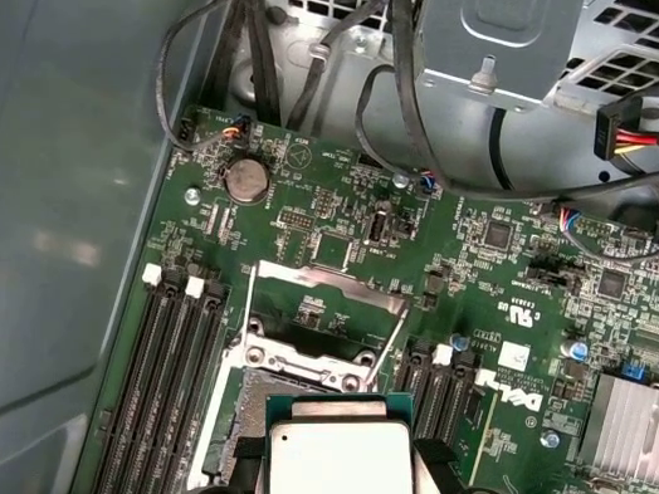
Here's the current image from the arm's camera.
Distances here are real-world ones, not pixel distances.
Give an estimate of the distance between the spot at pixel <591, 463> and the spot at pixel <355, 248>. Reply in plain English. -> Looks like 0.14 meters.
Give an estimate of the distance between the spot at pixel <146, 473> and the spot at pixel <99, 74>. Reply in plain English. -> Looks like 0.18 meters.
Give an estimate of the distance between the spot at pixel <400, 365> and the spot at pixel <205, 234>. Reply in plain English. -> Looks like 0.11 meters.
